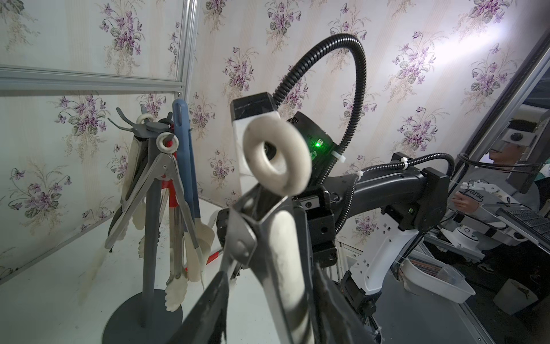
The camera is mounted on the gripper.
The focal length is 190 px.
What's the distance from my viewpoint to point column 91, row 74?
About 45.2 cm.
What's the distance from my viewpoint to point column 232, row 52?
About 70.7 cm.
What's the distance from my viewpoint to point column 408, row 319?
About 60.8 cm.
